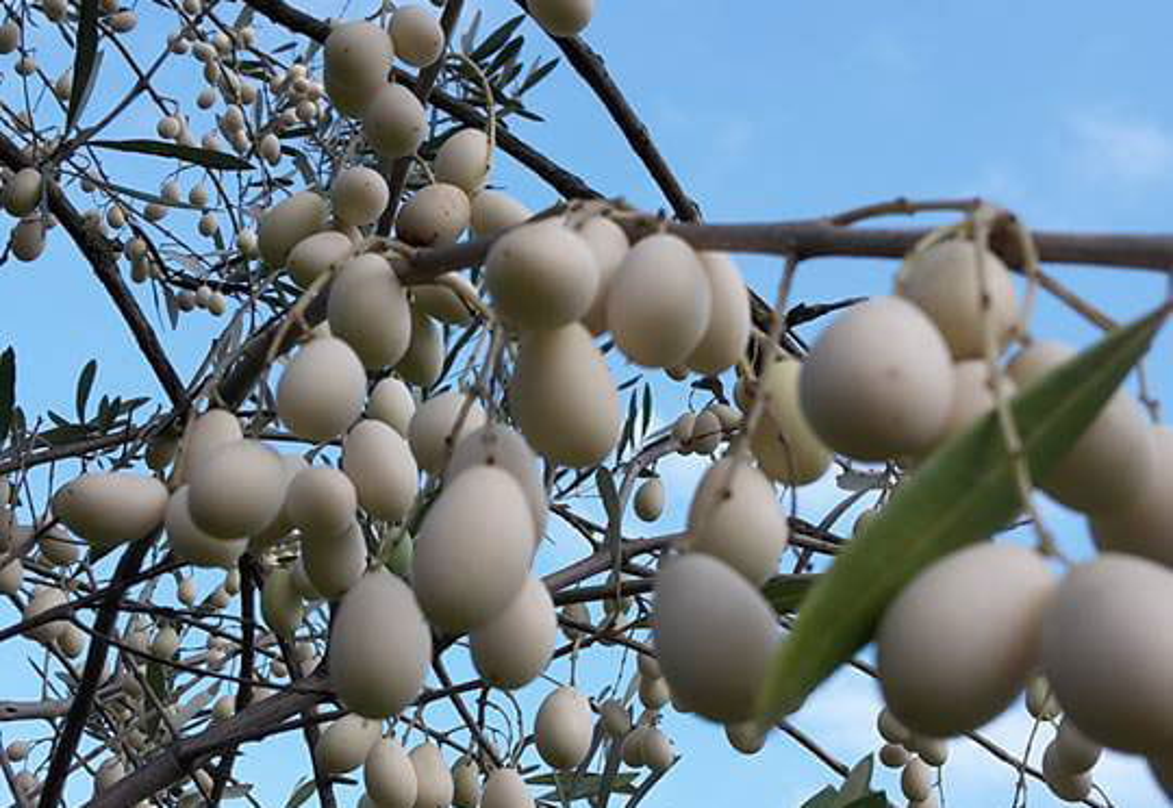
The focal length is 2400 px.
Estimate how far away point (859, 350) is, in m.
0.241
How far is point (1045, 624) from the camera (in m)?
0.224
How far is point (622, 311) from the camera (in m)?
0.279
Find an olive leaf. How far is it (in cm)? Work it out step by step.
Location: (946, 513)
Edge pixels: (759, 696), (1167, 305)
Span in pixels = √((1167 - 759)² + (696 - 305)²) = 565 px
Actual span ≈ 5.5 cm
Depth = focal length × actual span / span in pixels = 2400 × 5.5 / 565 = 23.4 cm
